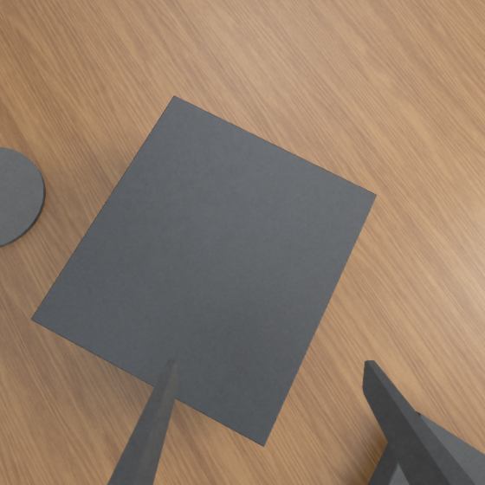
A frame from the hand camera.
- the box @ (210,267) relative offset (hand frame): left 3 cm, then up 0 cm, then forward 11 cm
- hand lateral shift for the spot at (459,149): right 19 cm
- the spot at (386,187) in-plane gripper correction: right 12 cm, then up 4 cm
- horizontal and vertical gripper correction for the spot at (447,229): right 17 cm, then up 0 cm
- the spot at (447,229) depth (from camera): 31 cm
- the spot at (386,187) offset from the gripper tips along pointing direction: 22 cm
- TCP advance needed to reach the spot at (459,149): 24 cm
